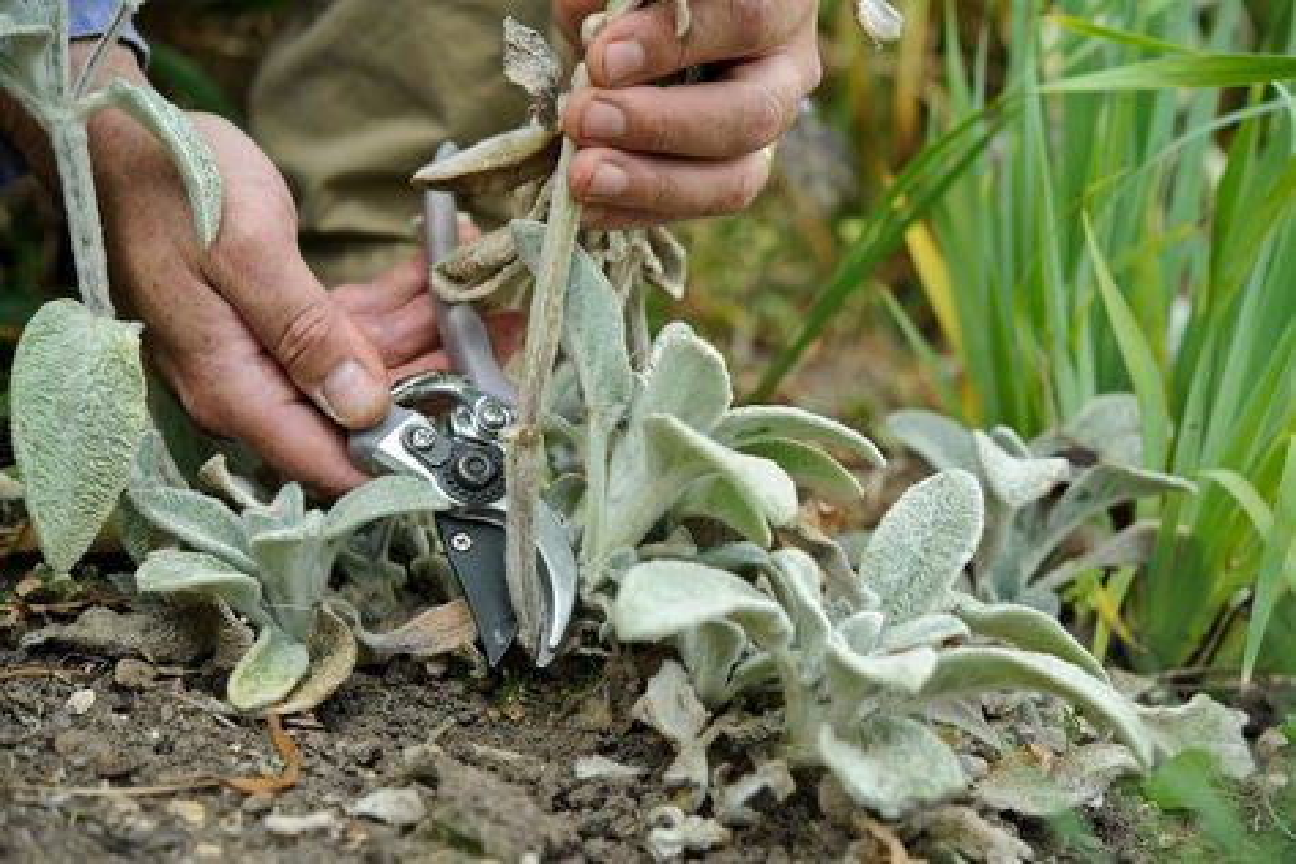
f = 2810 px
How wide must the gripper open to fit around the velvety leaf at (75, 422)?
=> 0.045 meters
teleop here, will the pruning shears at (471, 463) fit between the pads at 0.039 meters open?
=> no
In the real world, how long is the pruning shears at (471, 463)?
=> 0.191 meters
Okay, and how long is the lamb's ear plant at (892, 652)?
=> 0.209 meters
